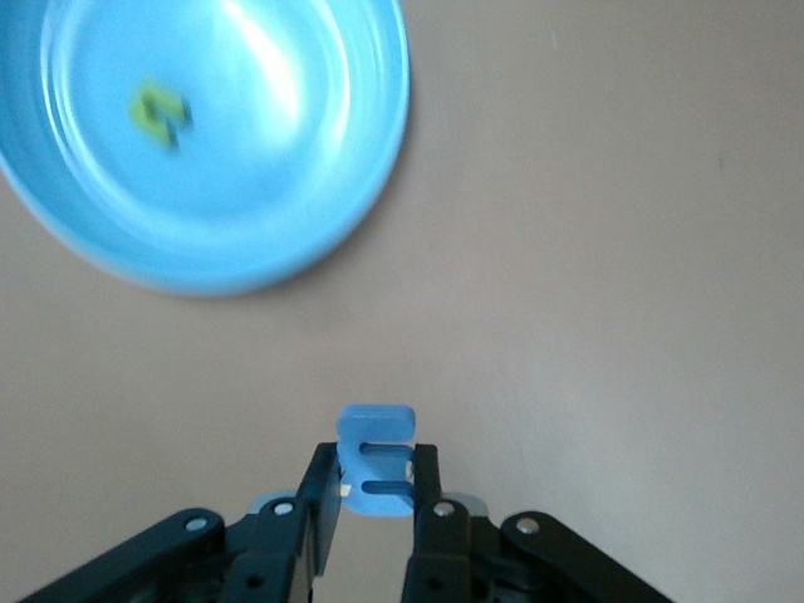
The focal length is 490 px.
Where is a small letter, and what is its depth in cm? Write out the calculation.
Location: (157, 112)
Edges: (146, 135), (170, 91)
Span in pixels = sqrt((170 - 146)^2 + (135 - 91)^2) = 50 px
Real span ≈ 2.5 cm
Distance = focal length * real span / span in pixels = 490 * 2.5 / 50 = 24.5 cm
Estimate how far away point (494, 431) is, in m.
0.275
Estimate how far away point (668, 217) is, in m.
0.262
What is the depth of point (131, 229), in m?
0.240
